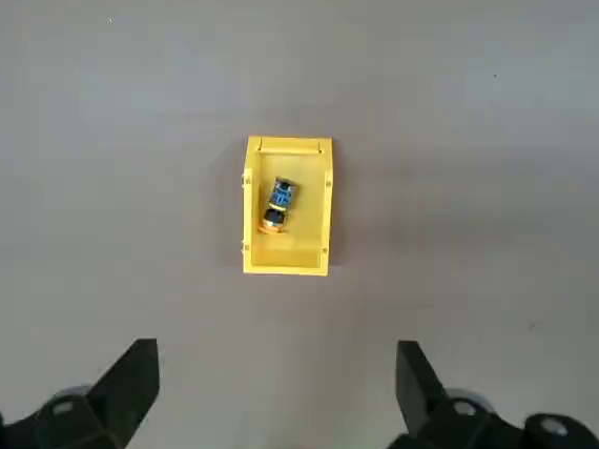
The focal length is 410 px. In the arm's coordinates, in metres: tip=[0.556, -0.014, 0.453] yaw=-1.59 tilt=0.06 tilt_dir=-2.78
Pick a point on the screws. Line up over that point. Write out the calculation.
Screws: at (463, 409)
Going straight down, the gripper lands at: (293, 194)
Offset right in the picture ~ 0.047 m
Offset up in the picture ~ 0.016 m (measured in the arm's xy plane; from this camera angle, the point appears below the landing spot)
Picture right, in the arm's axes = (cos(yaw), sin(yaw)) = (cos(-1.59), sin(-1.59)) = (-0.019, -1.000)
Picture up, in the arm's axes = (-sin(yaw), cos(yaw)) = (1.000, -0.019)
Move = offset right * picture right + offset up * picture up = 0.047 * (-0.019, -1.000) + 0.016 * (1.000, -0.019) = (0.015, -0.047) m
Goal = tip + move = (0.556, -0.014) + (0.015, -0.047) = (0.571, -0.061) m
Distance to move = sqrt(0.015**2 + (-0.047)**2) = 0.049 m
Already lined up (within 0.02 m)? 0.049 >= 0.02, so no
